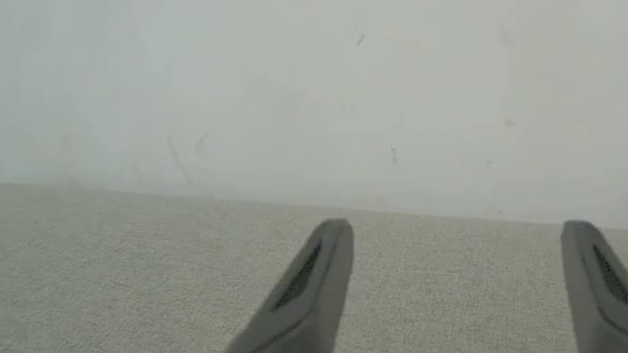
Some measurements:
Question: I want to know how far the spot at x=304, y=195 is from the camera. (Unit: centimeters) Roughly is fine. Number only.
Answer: 67

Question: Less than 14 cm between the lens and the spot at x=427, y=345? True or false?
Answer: False.

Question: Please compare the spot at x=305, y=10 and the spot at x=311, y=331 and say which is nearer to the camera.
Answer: spot at x=311, y=331

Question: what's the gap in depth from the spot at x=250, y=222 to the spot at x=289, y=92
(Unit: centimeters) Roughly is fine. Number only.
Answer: 13

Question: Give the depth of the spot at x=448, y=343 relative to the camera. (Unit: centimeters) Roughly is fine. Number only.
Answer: 31

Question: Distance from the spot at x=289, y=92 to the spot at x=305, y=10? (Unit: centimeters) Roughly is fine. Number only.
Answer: 9

